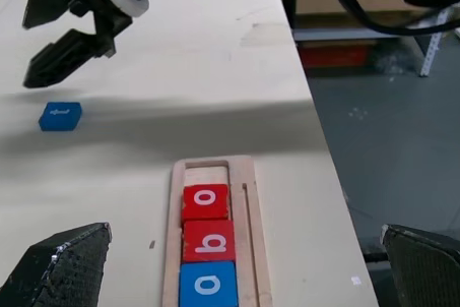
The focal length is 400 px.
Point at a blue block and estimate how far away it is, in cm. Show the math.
Position in the image: (206, 284)
Edge pixels: (180, 287), (236, 285)
Span in the image = √((236 - 180)² + (287 - 285)²) = 56 px
Physical span ≈ 3.1 cm
Distance = focal length · physical span / span in the image = 400 · 3.1 / 56 = 22.1 cm
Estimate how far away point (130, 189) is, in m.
0.296
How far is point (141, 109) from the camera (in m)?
0.365
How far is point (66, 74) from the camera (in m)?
0.363
